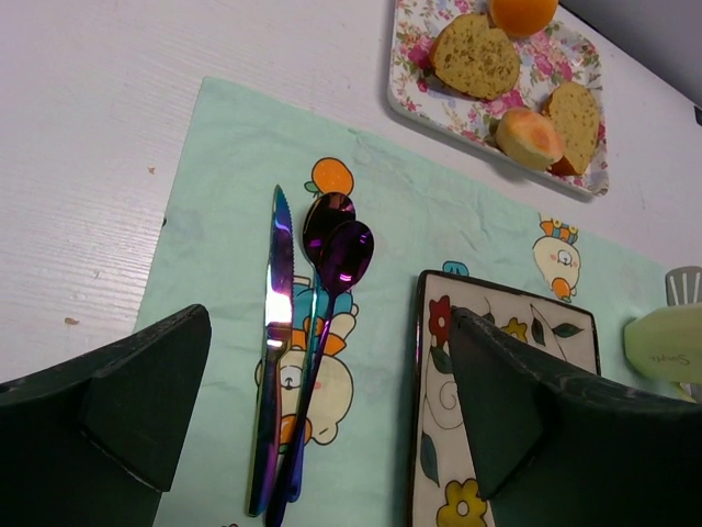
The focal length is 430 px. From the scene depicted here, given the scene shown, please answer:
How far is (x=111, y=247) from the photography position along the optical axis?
0.840ft

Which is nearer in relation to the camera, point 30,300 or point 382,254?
point 30,300

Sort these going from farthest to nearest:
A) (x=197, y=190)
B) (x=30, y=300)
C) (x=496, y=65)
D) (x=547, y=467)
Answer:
(x=496, y=65) > (x=197, y=190) > (x=30, y=300) > (x=547, y=467)

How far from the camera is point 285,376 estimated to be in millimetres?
288

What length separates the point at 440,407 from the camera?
32.5 cm

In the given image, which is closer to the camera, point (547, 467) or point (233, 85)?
point (547, 467)

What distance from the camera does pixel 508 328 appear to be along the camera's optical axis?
0.374 metres

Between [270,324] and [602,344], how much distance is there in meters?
0.357

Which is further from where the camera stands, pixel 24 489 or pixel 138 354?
pixel 138 354

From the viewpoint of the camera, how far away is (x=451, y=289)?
346 mm

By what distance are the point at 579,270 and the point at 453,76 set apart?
0.240 metres

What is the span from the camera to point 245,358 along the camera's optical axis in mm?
278

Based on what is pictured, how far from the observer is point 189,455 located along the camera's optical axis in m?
0.253

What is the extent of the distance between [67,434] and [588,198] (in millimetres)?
539

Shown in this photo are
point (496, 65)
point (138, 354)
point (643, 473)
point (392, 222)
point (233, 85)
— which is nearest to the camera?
point (643, 473)

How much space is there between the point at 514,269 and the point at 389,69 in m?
0.217

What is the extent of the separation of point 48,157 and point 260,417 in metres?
0.202

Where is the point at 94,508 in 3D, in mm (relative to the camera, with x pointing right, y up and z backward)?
(-49, -47, -83)

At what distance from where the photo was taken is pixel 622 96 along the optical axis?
1.875 feet

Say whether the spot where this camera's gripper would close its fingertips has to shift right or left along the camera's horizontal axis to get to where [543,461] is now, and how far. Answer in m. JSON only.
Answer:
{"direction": "right", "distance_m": 0.042}

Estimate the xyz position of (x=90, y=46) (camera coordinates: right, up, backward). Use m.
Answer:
(-0.162, 0.142, -0.274)

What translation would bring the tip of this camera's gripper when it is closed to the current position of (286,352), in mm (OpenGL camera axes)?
(-32, -41, -141)

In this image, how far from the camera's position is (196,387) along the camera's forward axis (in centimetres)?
13.8

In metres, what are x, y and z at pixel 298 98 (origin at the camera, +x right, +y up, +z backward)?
(-0.034, 0.133, -0.337)

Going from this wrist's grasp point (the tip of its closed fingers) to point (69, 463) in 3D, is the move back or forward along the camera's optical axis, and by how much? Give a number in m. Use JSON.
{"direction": "back", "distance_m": 0.075}

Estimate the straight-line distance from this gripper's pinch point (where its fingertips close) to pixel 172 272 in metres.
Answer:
0.157

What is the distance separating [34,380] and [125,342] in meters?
0.024
